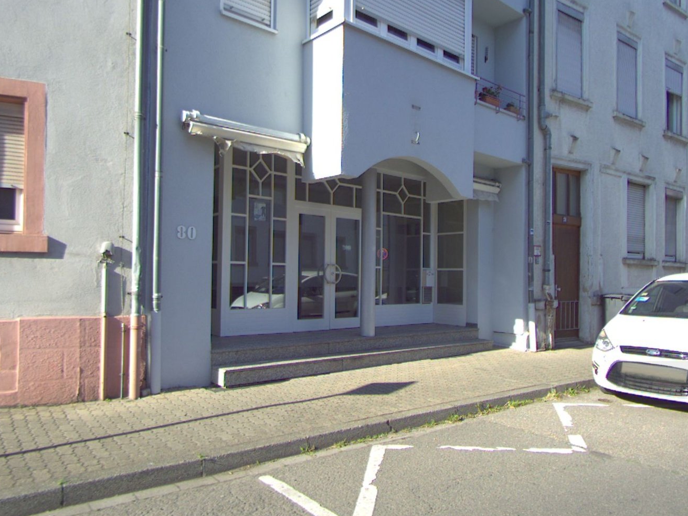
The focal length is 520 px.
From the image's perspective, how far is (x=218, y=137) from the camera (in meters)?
6.22

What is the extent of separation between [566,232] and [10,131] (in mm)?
10461

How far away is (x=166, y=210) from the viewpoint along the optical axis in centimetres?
594

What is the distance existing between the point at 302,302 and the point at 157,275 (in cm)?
786

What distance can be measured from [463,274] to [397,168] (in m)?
2.82

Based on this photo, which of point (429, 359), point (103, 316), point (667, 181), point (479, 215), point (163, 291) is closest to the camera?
point (103, 316)

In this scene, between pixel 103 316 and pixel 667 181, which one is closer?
pixel 103 316

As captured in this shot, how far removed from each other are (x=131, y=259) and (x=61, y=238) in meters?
0.74

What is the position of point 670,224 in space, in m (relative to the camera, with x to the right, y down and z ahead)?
(8.78, -0.86, 14.56)

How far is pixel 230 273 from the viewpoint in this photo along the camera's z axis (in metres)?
7.82

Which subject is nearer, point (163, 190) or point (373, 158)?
point (163, 190)

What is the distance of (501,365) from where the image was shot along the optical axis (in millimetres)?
7994

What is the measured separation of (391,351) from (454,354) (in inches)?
55.5

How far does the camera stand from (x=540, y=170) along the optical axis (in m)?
10.6

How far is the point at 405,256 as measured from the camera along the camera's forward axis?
1165 cm

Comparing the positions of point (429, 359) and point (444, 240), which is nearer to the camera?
point (429, 359)

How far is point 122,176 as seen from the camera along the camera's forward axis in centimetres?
564

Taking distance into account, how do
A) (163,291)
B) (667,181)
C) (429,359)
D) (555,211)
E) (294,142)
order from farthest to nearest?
(667,181), (555,211), (429,359), (294,142), (163,291)

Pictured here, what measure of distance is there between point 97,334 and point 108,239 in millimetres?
1012

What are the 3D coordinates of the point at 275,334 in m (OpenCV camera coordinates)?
(-1.09, 1.16, 8.09)

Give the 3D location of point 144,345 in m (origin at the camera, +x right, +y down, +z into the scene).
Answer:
(-2.25, 0.94, 5.68)

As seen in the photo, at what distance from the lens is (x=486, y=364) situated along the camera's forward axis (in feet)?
26.7

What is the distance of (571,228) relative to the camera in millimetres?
11587
